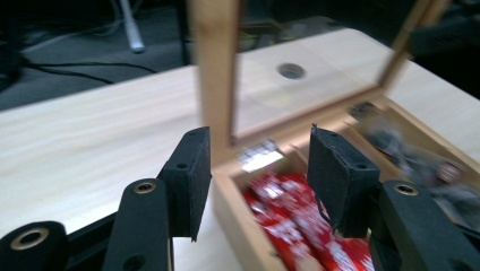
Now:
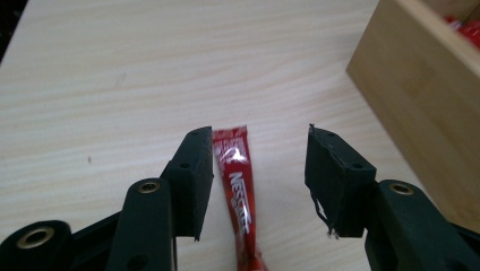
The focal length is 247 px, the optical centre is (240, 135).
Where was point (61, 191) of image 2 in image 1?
out of view
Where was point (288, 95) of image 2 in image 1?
hidden
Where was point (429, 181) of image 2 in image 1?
out of view
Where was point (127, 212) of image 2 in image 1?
on the gripper
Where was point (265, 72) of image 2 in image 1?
hidden
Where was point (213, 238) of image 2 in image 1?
out of view
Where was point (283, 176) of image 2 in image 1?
out of view
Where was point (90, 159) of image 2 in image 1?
out of view
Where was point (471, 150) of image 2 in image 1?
out of view
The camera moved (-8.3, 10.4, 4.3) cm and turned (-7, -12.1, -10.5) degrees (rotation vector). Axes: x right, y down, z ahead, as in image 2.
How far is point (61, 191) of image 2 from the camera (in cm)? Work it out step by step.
Match in image 1: out of view, so can't triangulate
Depth by eye ≈ 16.3 cm
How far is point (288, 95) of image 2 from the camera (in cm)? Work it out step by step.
Match in image 1: hidden, so can't triangulate
Depth by eye ≈ 21.1 cm
